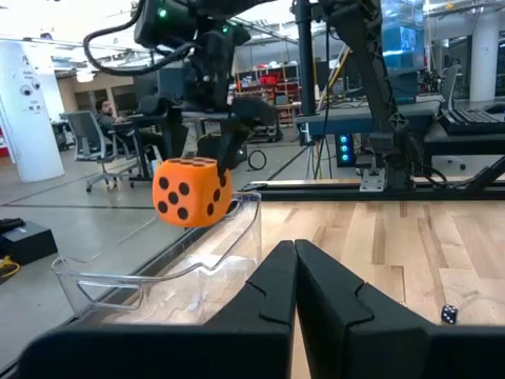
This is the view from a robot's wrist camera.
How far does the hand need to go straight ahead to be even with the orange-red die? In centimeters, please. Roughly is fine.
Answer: About 30 centimeters
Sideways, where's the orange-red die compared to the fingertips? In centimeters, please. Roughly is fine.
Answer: Left by 10 centimeters
